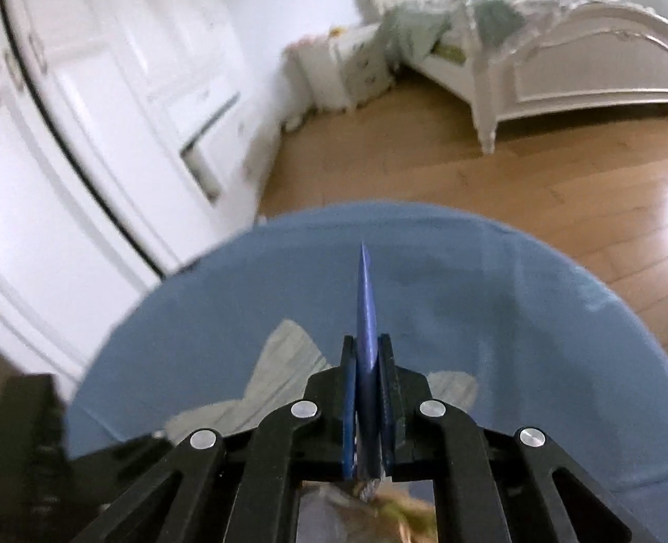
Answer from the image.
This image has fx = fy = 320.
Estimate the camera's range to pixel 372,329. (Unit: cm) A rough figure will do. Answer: 12 cm
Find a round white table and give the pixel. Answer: There isn't a round white table in this view.
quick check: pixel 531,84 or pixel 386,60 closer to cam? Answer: pixel 531,84
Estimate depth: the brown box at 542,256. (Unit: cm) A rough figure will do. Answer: This photo doesn't show any brown box.
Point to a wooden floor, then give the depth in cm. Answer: 593,195, 89 cm
